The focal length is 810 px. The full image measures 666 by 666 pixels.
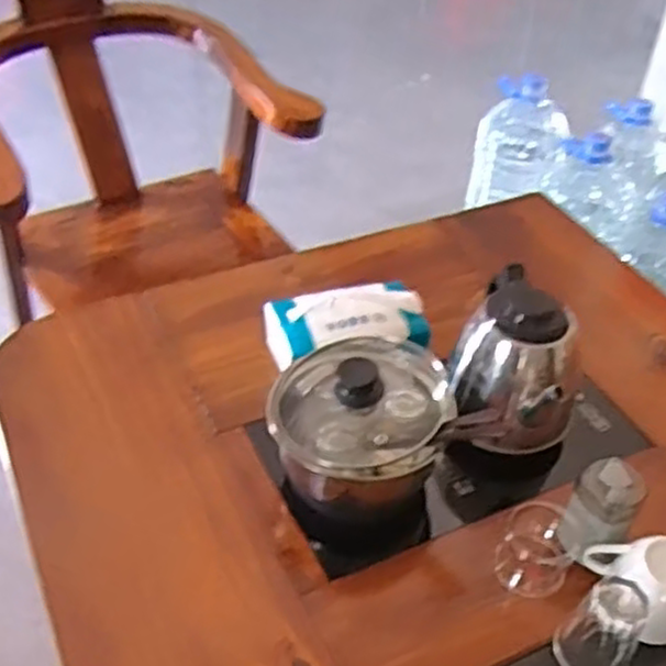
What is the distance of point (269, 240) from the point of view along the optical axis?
171.7 cm

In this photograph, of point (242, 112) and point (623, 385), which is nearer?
point (623, 385)

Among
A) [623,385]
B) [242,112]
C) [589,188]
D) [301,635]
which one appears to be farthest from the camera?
[589,188]

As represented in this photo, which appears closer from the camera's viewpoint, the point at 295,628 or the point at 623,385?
the point at 295,628

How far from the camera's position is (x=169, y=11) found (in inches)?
62.13

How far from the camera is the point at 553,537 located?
685mm

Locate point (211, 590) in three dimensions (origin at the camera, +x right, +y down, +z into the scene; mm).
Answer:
(-101, 215, 670)

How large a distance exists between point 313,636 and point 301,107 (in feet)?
3.589

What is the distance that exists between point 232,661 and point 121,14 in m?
1.408

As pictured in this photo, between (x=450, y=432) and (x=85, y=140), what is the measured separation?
1.292 metres

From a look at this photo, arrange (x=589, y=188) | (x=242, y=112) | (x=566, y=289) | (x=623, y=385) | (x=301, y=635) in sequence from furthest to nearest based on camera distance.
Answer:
1. (x=589, y=188)
2. (x=242, y=112)
3. (x=566, y=289)
4. (x=623, y=385)
5. (x=301, y=635)

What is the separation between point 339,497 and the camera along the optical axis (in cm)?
72.5

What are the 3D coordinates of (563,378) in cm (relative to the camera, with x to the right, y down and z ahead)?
(21.5, 4.2, 75.0)

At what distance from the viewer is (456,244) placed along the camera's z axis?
105.8 centimetres

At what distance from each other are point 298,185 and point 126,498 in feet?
6.074

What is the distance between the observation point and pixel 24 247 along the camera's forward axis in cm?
157.9

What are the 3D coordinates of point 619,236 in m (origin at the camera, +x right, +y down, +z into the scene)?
(0.626, -0.210, 1.770)

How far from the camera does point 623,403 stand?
0.866 meters

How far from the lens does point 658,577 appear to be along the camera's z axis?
2.065 ft

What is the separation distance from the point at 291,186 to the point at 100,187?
0.852 meters

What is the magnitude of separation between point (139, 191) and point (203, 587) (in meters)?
1.272

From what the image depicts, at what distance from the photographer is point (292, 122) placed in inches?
60.46

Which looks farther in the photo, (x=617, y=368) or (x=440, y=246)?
(x=440, y=246)
